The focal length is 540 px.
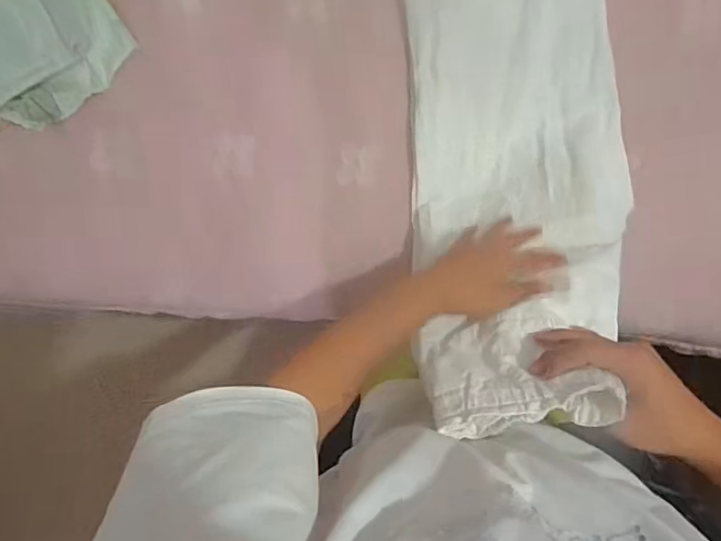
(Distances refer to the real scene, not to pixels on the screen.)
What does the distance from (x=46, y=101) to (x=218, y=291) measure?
1.161 ft

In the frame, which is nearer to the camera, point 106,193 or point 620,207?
point 620,207

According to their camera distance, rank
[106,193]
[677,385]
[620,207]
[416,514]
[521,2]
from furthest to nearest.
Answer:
[106,193], [521,2], [620,207], [677,385], [416,514]

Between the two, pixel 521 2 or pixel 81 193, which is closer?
pixel 521 2

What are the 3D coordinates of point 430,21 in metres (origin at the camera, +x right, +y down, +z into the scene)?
(0.095, -0.335, 0.719)

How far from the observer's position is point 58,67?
2.424ft

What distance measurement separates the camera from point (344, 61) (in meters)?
0.768

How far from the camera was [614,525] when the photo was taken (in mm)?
322

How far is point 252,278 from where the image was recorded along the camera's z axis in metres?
0.829

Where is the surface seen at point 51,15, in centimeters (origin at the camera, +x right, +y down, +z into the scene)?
(-40.5, -33.5, 71.3)

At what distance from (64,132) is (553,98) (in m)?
0.686

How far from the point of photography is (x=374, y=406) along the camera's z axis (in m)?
0.567

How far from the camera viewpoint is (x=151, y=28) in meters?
0.760

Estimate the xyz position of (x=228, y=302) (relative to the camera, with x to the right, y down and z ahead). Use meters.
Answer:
(-0.207, 0.050, 0.854)

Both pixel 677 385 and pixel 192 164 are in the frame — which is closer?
pixel 677 385

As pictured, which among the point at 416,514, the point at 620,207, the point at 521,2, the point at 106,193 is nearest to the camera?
the point at 416,514

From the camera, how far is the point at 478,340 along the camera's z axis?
529 millimetres

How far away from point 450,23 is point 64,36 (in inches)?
20.21

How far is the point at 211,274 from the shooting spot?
846 millimetres

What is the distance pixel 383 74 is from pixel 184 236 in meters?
0.382

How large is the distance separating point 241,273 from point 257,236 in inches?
2.78

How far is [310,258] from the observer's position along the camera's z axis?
2.614 feet

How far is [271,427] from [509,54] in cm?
60.9
